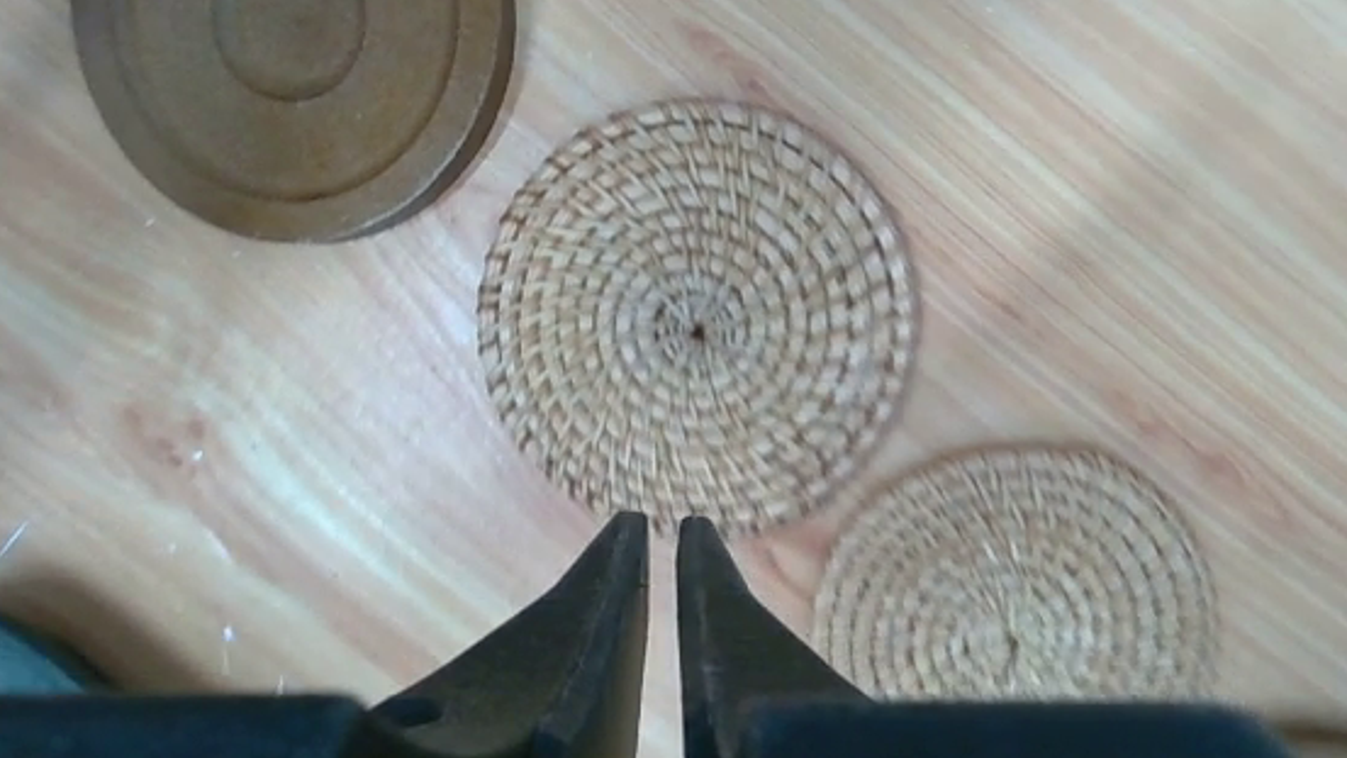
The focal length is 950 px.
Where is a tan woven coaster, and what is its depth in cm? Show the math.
Position in the image: (695, 313)
Endpoints: (488, 259), (904, 371)
Span in the image = sqrt((904 - 488)^2 + (371 - 259)^2) = 431 px
True span: about 10.6 cm
Depth = focal length * true span / span in the image = 950 * 10.6 / 431 = 23.4 cm
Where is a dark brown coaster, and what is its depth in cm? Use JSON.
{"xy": [295, 1], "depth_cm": 22.9}
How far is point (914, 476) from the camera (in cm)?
23.1
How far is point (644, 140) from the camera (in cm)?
22.7
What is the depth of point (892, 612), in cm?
23.6
